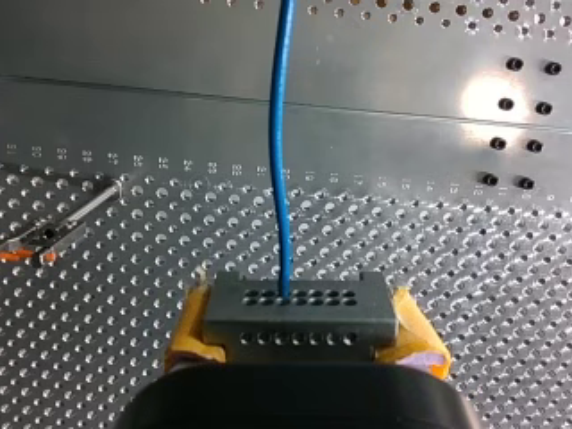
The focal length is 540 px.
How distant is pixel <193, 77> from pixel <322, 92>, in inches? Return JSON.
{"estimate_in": 3.9}

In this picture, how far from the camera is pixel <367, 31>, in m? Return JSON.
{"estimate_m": 0.410}

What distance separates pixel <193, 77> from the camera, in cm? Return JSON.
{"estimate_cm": 42.0}

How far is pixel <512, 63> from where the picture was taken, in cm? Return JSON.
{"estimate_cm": 41.1}

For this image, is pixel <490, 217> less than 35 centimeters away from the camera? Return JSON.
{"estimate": false}

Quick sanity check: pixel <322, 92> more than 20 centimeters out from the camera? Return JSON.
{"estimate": true}

